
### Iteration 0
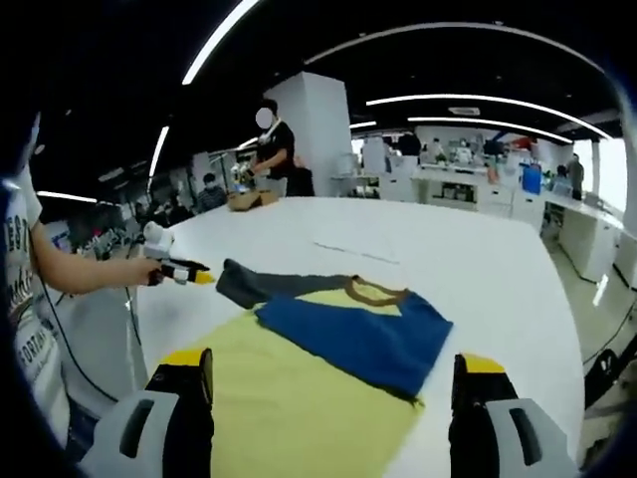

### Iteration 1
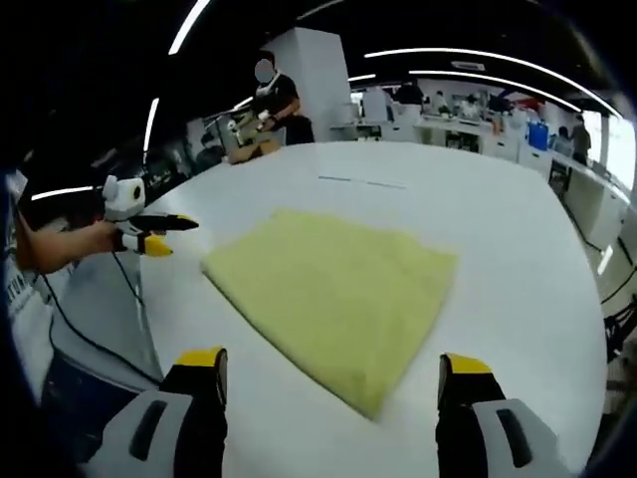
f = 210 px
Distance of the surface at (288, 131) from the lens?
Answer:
59.0 inches
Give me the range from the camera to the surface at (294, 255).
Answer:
12.5 inches
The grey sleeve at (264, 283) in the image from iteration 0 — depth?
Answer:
19.0 inches
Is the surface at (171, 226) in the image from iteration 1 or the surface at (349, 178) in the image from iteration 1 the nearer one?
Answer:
The surface at (171, 226) in the image from iteration 1
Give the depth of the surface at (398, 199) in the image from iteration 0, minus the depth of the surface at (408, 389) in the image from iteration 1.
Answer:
86.8 inches
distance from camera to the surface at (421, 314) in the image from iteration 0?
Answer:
12.8 inches
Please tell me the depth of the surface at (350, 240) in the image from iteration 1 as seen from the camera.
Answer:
12.5 inches
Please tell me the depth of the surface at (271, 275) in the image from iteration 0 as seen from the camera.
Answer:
20.4 inches
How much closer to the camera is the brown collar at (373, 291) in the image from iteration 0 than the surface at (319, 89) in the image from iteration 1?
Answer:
72.5 inches
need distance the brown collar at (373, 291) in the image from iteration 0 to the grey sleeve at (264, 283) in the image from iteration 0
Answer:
10.0 inches
